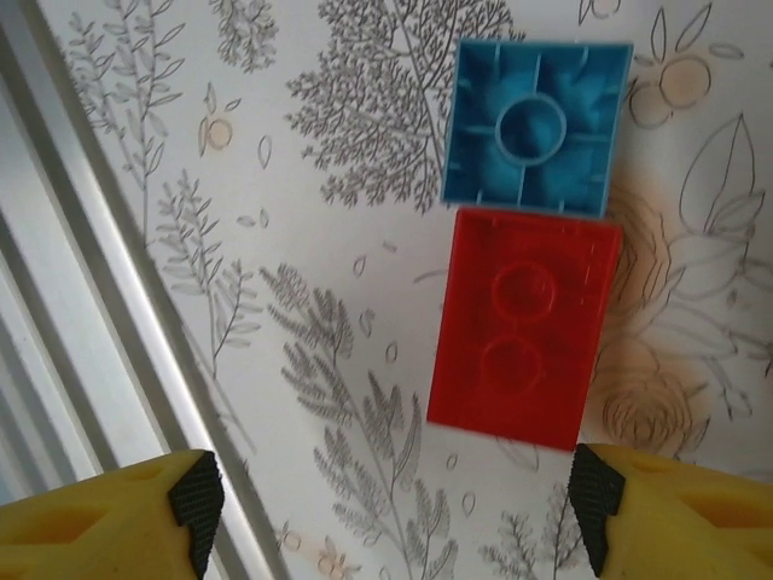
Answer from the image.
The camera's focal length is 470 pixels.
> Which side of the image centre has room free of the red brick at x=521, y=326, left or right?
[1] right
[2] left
[2] left
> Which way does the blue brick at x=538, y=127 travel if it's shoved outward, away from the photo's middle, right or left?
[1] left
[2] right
[2] right
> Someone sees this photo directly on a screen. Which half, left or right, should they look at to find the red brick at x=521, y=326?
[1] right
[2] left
[1] right
